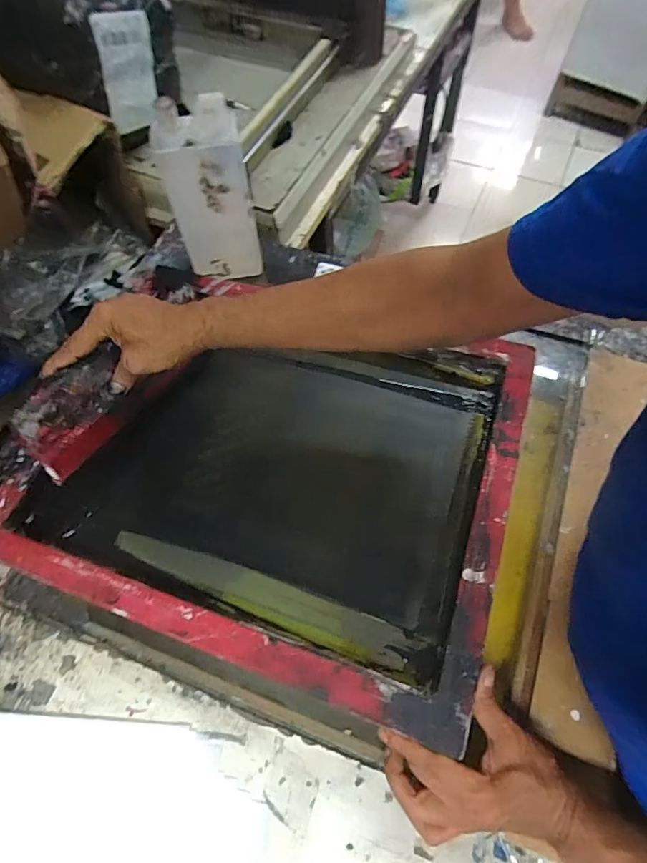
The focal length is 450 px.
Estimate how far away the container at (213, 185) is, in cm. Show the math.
Endpoints: (199, 95), (235, 278)
Actual span ≈ 23.3 cm
Apparent span = √((235 - 199)² + (278 - 95)²) = 187 px
Distance from the camera = focal length · actual span / apparent span = 450 · 23.3 / 187 = 56.1 cm
